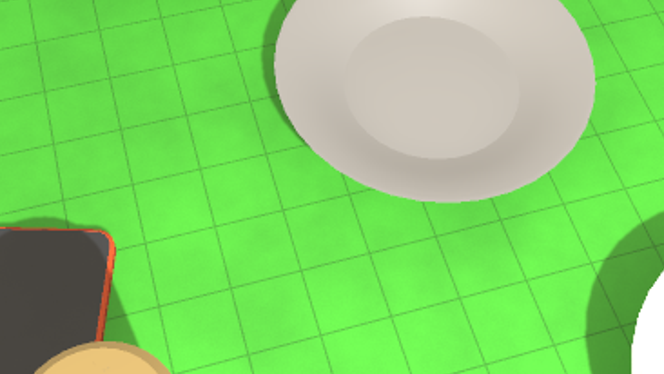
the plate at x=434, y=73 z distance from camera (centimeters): 58
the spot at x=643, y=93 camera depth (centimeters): 58
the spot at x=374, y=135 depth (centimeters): 56
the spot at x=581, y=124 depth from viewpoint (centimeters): 54
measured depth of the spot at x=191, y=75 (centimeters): 58
